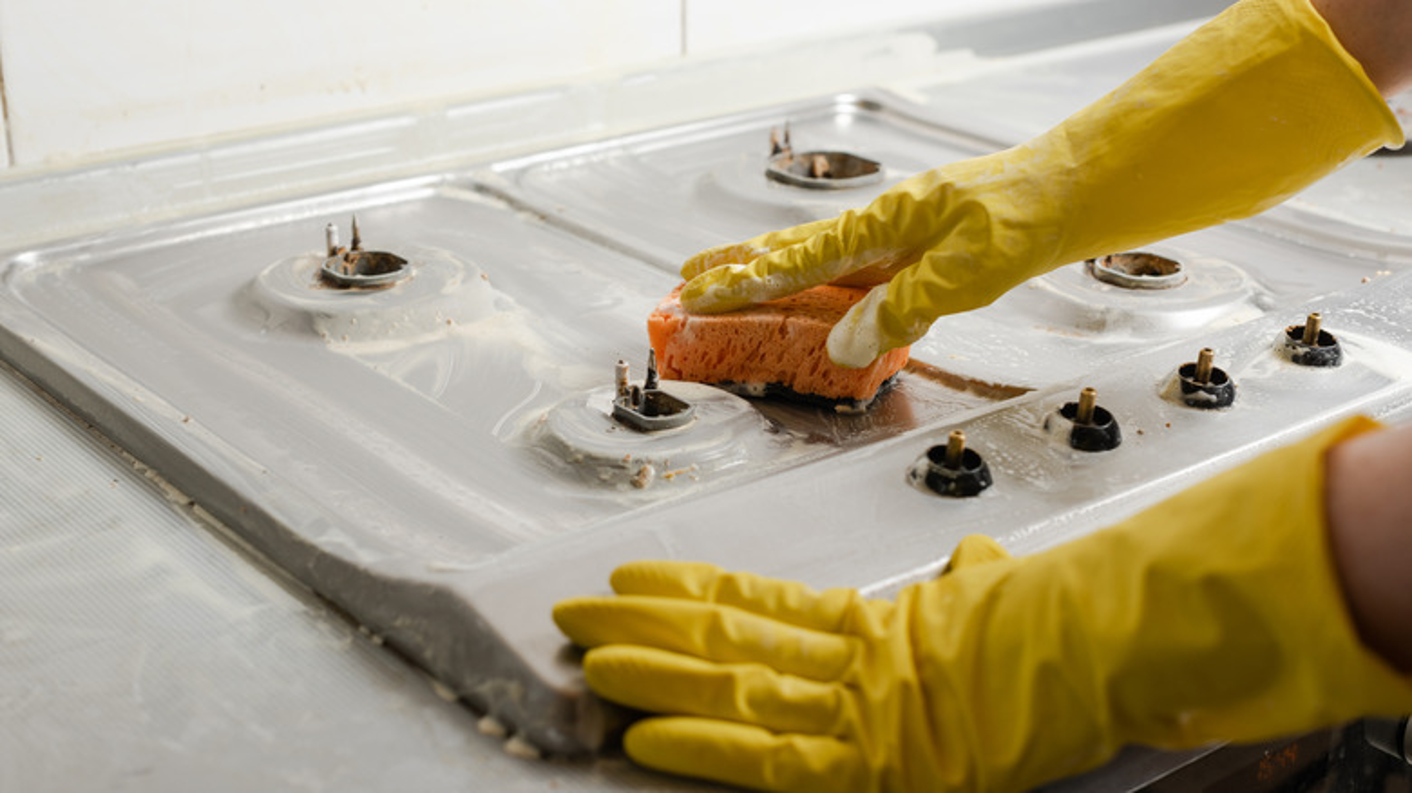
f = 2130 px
How far is the gas stove burner at (x=1141, y=296) from where the picture was taken in millimetres?
867 mm or so.
How far is the soapy sponge at (x=770, y=348) from me, looking through this camera in millimetres?
I'd estimate 780 mm.
The length of the gas stove burner at (x=1141, y=296) is what in millimetres?
I'd put the gas stove burner at (x=1141, y=296) at 105 mm.
